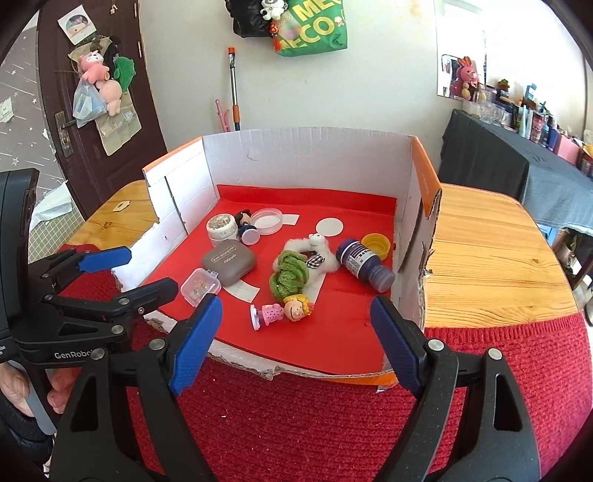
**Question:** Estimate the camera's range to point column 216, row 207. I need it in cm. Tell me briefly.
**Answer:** Roughly 33 cm from the viewpoint.

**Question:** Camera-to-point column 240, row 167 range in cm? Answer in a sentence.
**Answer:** Point column 240, row 167 sits about 29 cm away.

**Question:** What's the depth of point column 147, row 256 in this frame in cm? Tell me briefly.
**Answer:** 23 cm.

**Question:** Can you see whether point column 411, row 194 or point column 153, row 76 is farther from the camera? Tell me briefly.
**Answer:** point column 153, row 76

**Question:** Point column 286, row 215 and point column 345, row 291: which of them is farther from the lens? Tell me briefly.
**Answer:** Farther: point column 286, row 215

